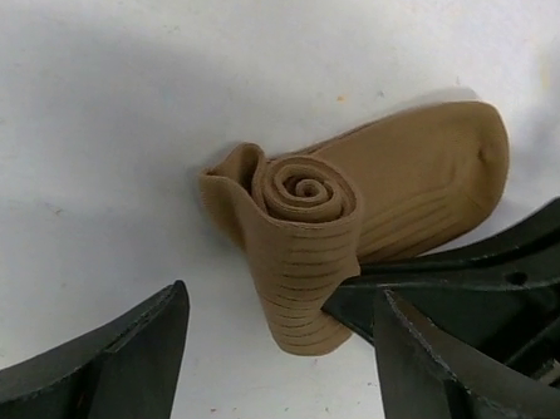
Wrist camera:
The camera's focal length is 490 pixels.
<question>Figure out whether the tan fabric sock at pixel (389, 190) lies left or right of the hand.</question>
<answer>Right, no doubt.</answer>
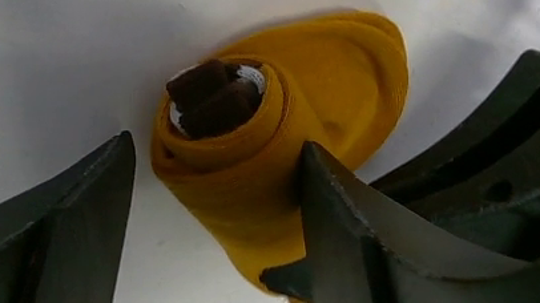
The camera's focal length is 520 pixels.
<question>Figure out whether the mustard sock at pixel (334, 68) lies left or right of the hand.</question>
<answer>Right, no doubt.</answer>
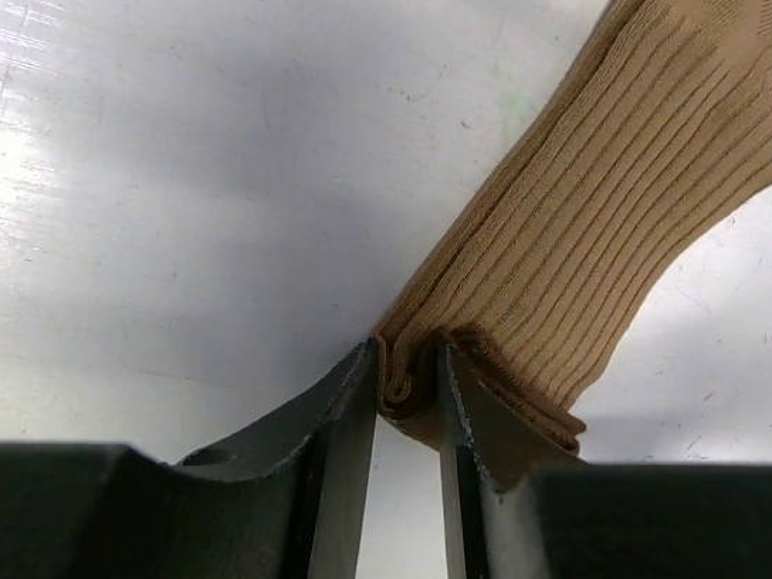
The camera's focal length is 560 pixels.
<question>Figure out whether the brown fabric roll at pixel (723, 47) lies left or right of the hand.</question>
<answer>Right, no doubt.</answer>
